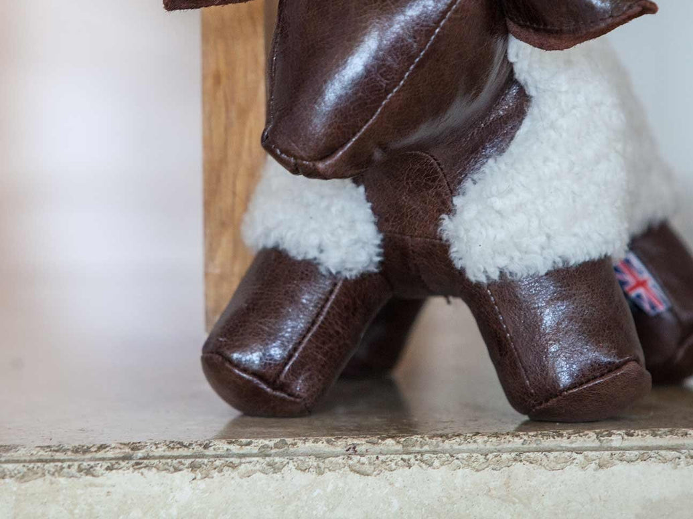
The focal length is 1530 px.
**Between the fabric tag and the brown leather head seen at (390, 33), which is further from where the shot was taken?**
The fabric tag.

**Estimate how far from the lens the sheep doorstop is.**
27.5 inches.

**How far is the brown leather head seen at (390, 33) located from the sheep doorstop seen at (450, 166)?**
3.4 inches.

